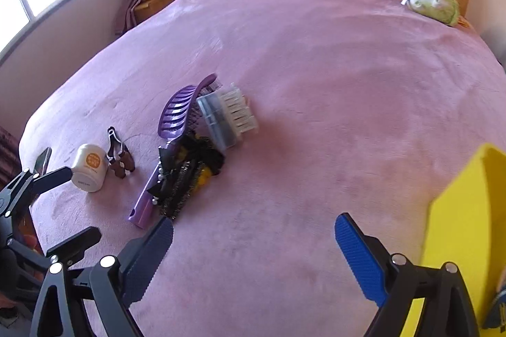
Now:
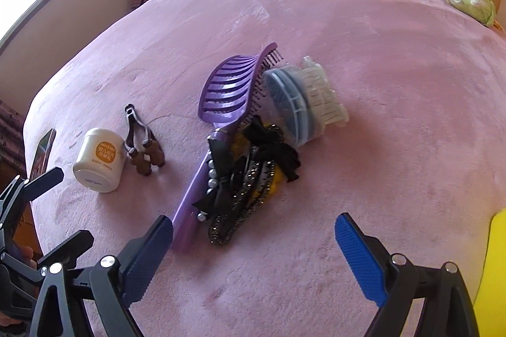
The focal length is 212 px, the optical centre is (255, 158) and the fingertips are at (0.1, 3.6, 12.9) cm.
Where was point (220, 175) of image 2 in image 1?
[165, 171]
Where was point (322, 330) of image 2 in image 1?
[236, 286]
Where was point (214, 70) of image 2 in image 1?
[170, 99]
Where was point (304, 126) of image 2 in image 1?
[218, 135]
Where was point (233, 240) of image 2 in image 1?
[176, 218]
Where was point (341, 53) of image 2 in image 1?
[274, 73]
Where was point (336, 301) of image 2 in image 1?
[246, 262]
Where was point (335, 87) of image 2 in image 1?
[260, 103]
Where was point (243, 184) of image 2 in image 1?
[179, 177]
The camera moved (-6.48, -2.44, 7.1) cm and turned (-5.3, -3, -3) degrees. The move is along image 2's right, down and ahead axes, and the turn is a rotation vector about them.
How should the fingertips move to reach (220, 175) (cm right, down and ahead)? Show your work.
In image 1: (165, 171)
Lens distortion: too large to triangulate
Depth by eye ≈ 16.1 cm
Right of the camera = (x - centre x) · depth / focal length = (220 - 255) · 16.1 / 212 = -2.7 cm
Down from the camera = (y - centre y) · depth / focal length = (175 - 158) · 16.1 / 212 = 1.3 cm
Offset = (right, down, depth) - fingertips = (-2.7, 1.3, 16.1) - (0.1, 3.6, 12.9) = (-2.8, -2.3, 3.2) cm
Would the fingertips close on that exact spot? no
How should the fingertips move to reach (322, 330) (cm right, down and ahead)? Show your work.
In image 1: (236, 286)
Lens distortion: too large to triangulate
Depth by eye ≈ 11.4 cm
Right of the camera ≈ 5.1 cm
Down from the camera ≈ 13.0 cm
Offset = (right, down, depth) - fingertips = (5.1, 13.0, 11.4) - (0.1, 3.6, 12.9) = (5.0, 9.4, -1.5) cm
Would the fingertips close on that exact spot? no
